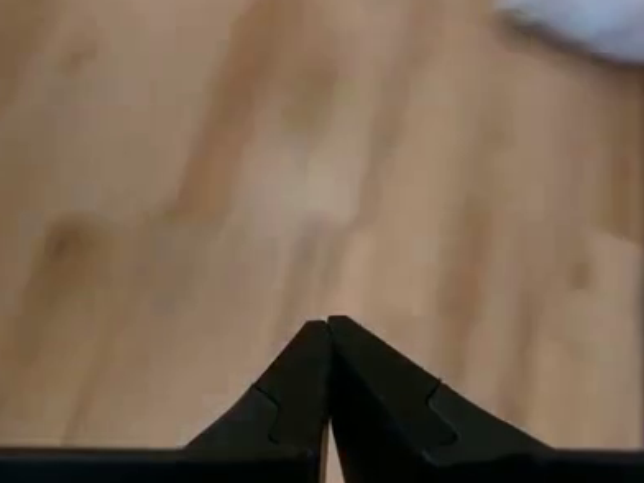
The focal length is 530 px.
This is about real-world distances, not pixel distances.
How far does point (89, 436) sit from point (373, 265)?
0.609ft

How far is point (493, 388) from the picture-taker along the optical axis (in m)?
0.34

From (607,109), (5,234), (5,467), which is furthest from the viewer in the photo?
(607,109)

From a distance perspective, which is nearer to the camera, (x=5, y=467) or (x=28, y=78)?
(x=5, y=467)

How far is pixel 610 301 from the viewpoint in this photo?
398 mm

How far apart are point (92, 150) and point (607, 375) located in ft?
1.20

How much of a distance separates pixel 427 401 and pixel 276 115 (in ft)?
0.95

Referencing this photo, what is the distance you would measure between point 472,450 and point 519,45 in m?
0.45

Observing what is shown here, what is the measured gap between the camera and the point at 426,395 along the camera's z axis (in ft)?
0.23

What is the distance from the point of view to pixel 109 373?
0.851ft

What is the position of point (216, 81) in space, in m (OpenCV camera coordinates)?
(-0.067, -0.100, 0.328)

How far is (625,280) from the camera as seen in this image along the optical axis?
0.41m

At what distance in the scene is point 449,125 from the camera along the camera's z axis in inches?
15.32

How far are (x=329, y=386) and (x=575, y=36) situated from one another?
469mm

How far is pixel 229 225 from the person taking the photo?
0.30 m

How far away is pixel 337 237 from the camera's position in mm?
330

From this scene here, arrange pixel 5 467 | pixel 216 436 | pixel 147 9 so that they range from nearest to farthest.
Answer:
pixel 5 467
pixel 216 436
pixel 147 9

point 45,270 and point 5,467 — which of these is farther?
point 45,270

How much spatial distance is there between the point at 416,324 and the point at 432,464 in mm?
283

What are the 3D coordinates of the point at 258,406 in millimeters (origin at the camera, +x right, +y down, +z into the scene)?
(-8, 21, 66)

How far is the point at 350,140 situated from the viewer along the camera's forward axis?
13.93 inches

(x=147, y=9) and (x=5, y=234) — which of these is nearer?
(x=5, y=234)

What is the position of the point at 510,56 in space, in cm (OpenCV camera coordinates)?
(14.8, -14.6, 43.2)
